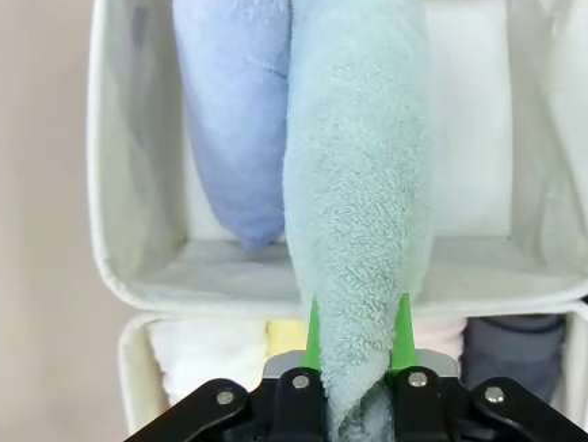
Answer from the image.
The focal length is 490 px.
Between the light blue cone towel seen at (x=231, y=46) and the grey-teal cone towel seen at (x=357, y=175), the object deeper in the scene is the light blue cone towel.
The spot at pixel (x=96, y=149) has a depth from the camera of 23.8 centimeters.
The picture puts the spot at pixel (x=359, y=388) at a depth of 11.6 centimeters.
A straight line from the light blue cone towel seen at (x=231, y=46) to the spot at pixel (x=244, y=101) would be 3.5 centimeters long.
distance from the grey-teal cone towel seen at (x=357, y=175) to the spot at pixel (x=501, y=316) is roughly 19.1 centimeters
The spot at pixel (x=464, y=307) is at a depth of 23.9 centimeters.
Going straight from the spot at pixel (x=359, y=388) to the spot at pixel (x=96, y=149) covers 18.6 centimeters.
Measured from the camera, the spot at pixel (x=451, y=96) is 34.7 centimeters away.
